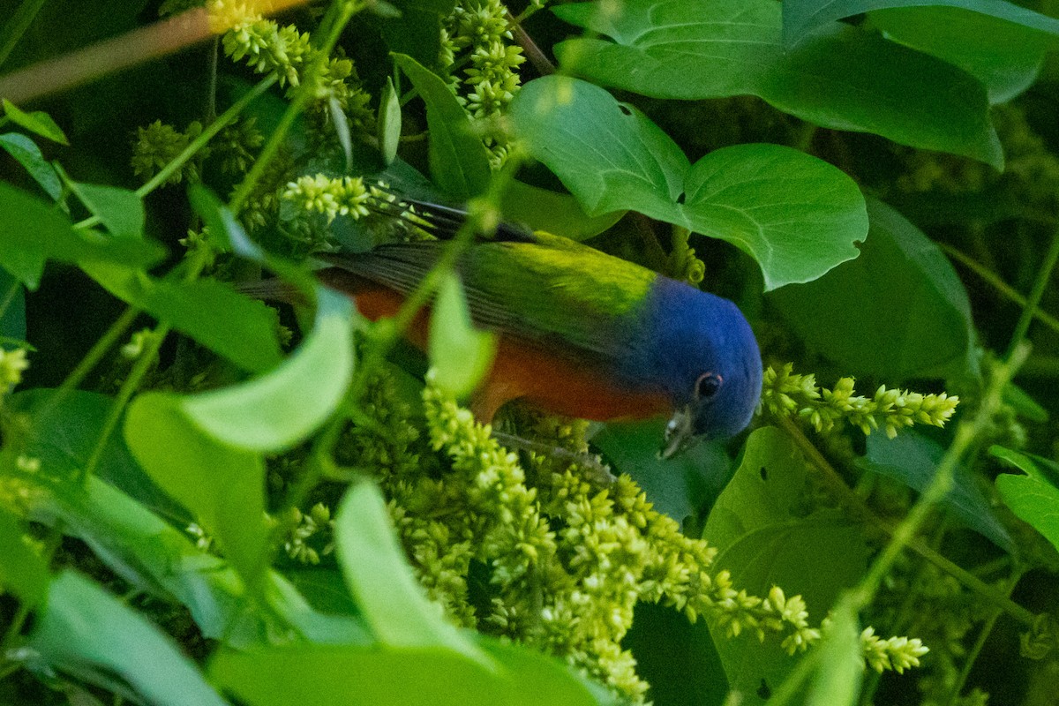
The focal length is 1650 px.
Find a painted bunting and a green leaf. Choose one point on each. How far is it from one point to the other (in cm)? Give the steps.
Painted bunting: at (575, 327), depth ≈ 38.8 cm
Green leaf: at (698, 194), depth ≈ 35.9 cm
Offset across the image ≈ 3.9 cm
Depth offset = 38.8 - 35.9 = 2.9 cm
Total distance = sqrt(offset across the image^2 + depth offset^2) = sqrt(3.9^2 + 2.9^2) = 4.9 cm
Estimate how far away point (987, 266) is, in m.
0.472
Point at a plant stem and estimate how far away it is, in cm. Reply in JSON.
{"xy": [889, 527], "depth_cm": 38.9}
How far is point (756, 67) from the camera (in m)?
0.369
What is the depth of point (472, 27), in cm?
34.5
